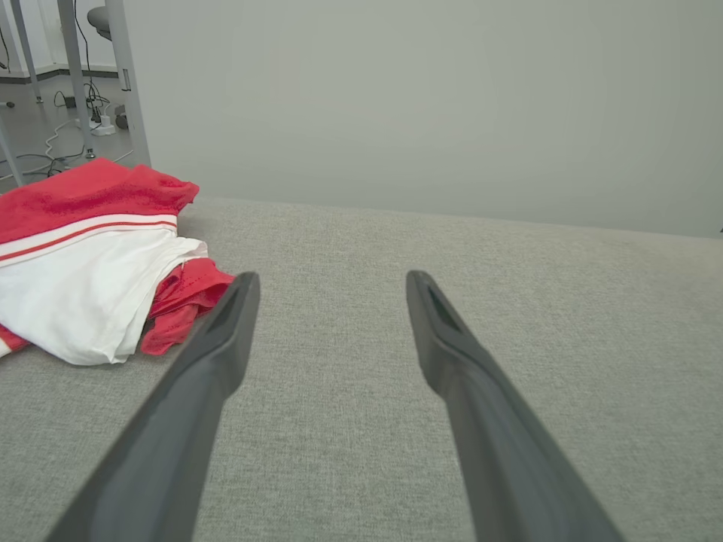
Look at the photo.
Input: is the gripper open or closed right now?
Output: it's open.
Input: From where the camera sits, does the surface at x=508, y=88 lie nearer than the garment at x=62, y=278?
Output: no
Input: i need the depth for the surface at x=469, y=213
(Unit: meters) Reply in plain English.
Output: The camera is 0.731 m from the surface at x=469, y=213.
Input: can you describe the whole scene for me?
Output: two grey gripper fingers reach out over a flat surface covered in grey fabric, with a plain pale panel behind it. a crumpled red and white piece of cloth lies on the left. past the panel at the top left you can see a bit of floor with some cables and metal legs.
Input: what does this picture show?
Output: it shows a gripper's two fingers over a grey fabric surface with a crumpled red and white cloth off to the left.
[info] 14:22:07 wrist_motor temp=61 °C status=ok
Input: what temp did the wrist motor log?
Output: it logged 61 °c.
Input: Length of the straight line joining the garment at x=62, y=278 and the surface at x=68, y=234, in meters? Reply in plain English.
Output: My estimate is 0.038 m.
